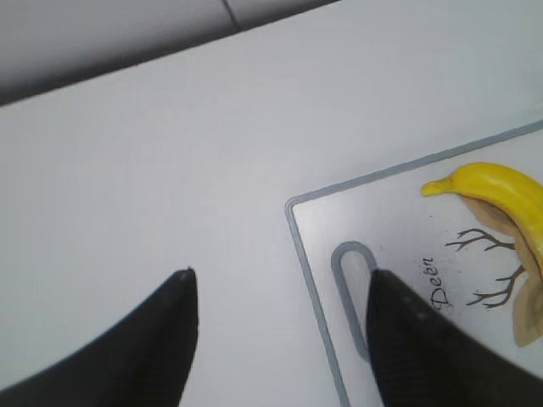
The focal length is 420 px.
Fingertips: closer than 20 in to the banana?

yep

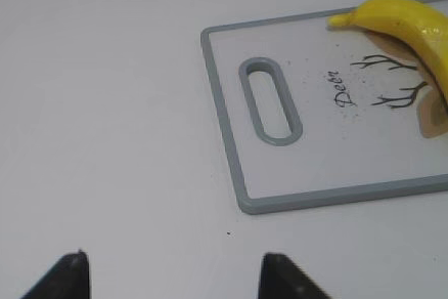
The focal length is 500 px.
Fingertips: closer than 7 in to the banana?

nope

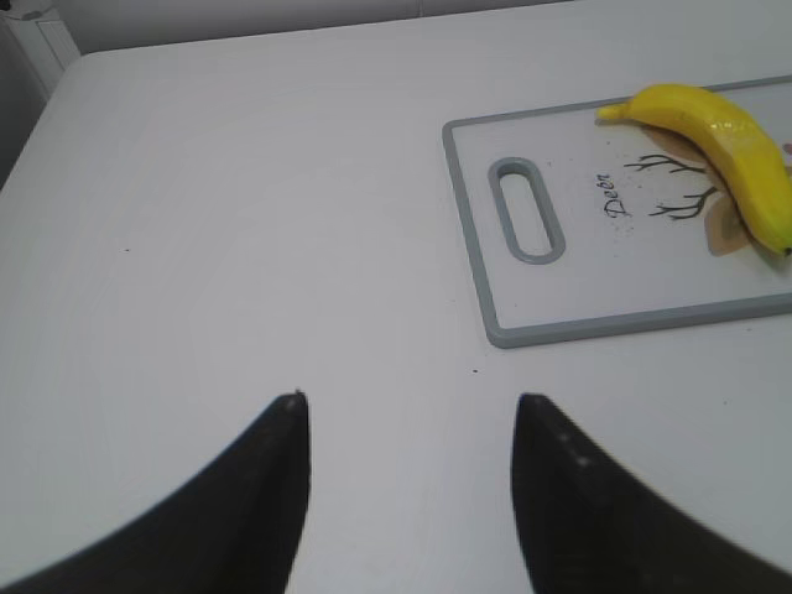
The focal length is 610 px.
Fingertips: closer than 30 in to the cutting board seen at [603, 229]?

yep

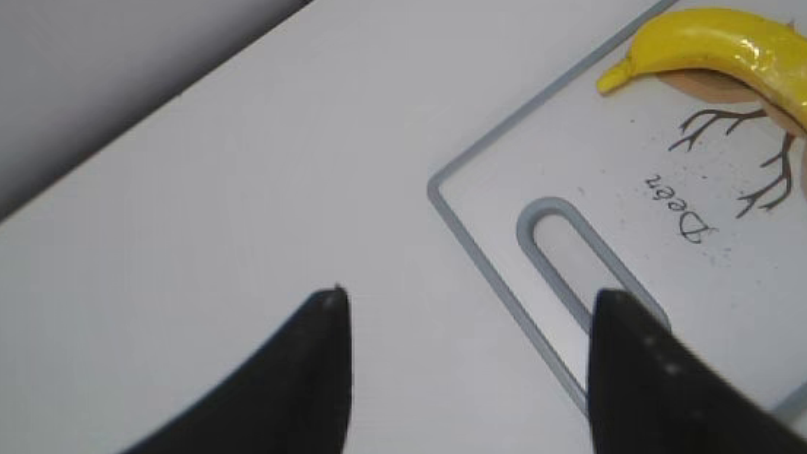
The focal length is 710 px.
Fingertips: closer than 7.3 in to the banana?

nope

